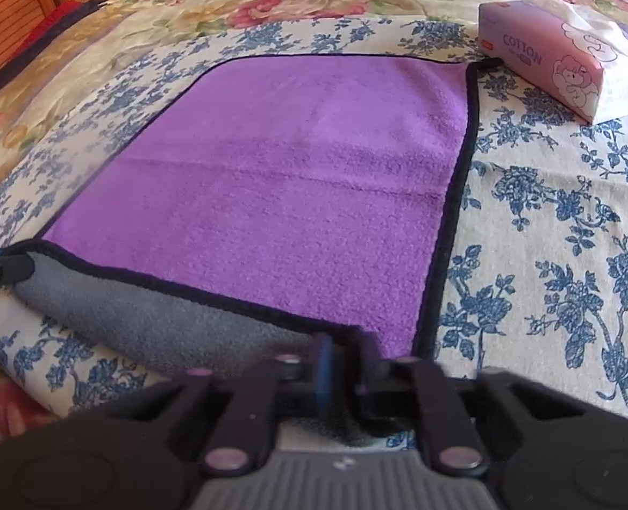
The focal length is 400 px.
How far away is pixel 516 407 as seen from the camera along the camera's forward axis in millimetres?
66

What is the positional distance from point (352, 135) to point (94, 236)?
20.1 centimetres

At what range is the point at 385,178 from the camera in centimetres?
23.9

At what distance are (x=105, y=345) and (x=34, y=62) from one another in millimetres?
821

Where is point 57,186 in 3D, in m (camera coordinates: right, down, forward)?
(-0.253, -0.065, 0.329)

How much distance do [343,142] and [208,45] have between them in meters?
0.347

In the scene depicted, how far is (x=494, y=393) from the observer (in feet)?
0.237

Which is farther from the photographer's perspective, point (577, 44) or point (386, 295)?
point (577, 44)

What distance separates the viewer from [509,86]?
0.979ft

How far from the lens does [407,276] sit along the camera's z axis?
0.192m

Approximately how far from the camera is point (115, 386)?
186mm

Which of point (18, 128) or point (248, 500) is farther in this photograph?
point (18, 128)

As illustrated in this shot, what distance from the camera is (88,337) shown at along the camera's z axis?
0.679ft

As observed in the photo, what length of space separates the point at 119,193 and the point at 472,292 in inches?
10.28

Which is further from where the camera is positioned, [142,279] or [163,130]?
[163,130]

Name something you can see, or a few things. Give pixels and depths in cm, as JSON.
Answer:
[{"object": "tissue pack", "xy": [567, 56], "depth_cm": 23.6}]

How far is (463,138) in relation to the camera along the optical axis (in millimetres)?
250

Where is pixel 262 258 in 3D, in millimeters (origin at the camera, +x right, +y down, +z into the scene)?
(-28, 2, 217)
